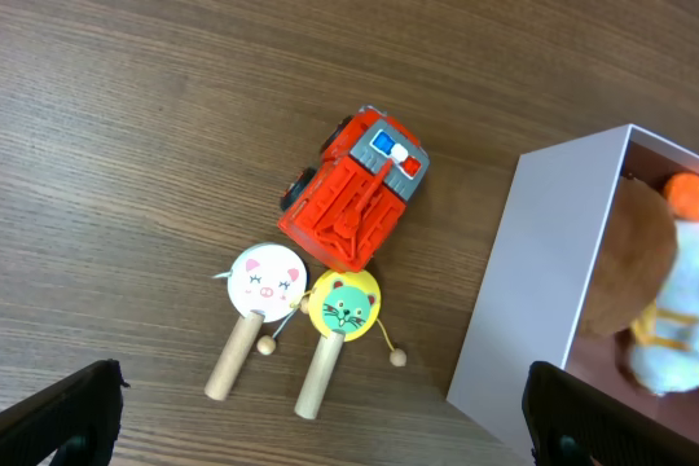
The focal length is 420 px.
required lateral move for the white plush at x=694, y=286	Right
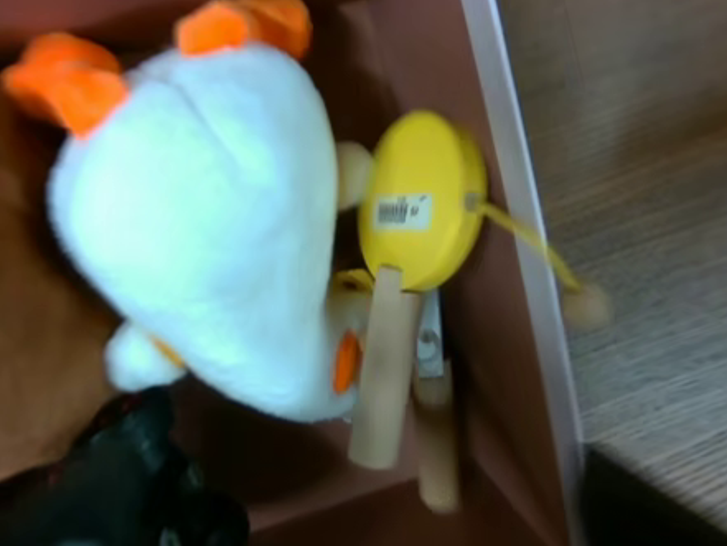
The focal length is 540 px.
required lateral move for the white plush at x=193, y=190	Left
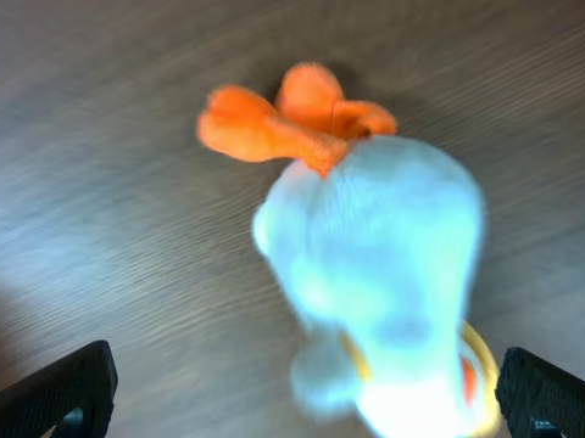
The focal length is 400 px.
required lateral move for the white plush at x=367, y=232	Right
